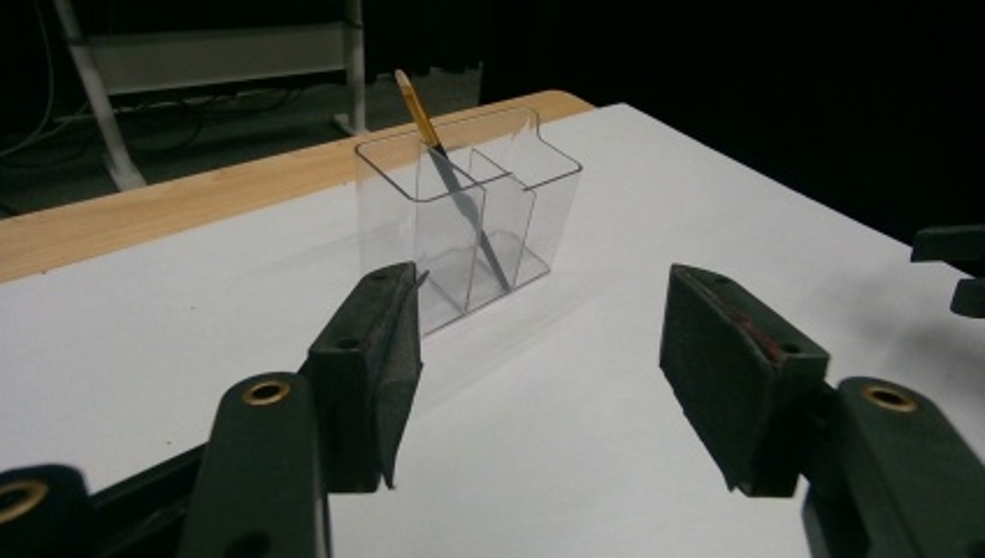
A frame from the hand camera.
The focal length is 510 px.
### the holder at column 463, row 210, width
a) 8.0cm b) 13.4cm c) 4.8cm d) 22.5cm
b

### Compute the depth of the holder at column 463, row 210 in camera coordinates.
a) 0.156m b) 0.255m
b

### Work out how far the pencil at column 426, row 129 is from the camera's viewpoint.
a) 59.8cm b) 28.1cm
b

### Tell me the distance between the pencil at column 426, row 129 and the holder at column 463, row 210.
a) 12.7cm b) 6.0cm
b

